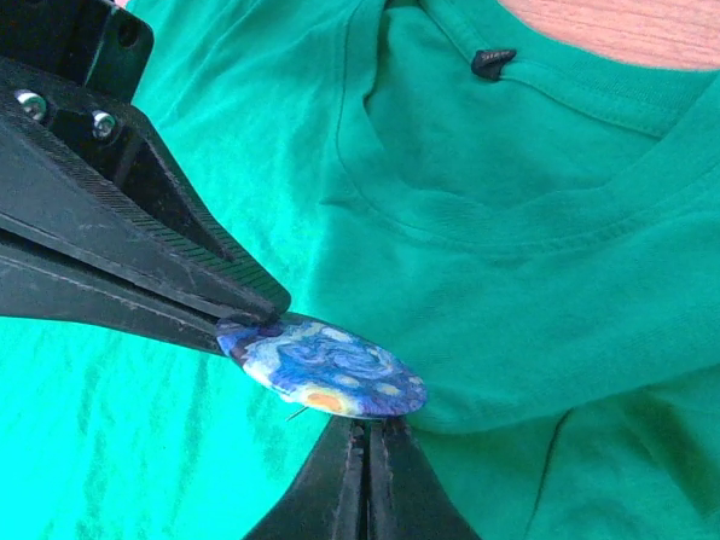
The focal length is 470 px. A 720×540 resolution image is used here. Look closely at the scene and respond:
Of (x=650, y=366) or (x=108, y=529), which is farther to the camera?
(x=108, y=529)

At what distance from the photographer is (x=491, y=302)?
145mm

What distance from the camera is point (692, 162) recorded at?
0.139 m

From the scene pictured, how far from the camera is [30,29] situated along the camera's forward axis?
0.360 feet

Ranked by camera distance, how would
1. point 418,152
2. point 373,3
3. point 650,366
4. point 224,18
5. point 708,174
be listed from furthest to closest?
point 224,18, point 373,3, point 418,152, point 708,174, point 650,366

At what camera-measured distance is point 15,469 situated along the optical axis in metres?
0.265

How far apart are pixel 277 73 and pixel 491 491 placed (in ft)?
0.727

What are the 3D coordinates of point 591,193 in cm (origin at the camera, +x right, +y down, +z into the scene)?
(7.6, -2.5, 15.3)

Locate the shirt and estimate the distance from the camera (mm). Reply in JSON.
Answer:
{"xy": [520, 158], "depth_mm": 172}

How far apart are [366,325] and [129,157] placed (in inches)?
3.38

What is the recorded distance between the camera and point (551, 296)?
0.139 meters

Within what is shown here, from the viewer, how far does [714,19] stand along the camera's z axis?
0.157m

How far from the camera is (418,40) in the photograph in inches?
8.21

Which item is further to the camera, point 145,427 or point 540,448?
point 145,427

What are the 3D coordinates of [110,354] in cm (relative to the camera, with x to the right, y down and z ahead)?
(-13.5, 4.6, 25.5)

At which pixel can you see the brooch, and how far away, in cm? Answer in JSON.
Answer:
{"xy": [326, 370], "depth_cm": 8.6}

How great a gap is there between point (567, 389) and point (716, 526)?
46 mm

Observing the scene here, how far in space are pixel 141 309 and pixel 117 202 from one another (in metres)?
0.021

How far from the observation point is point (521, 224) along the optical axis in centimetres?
16.2
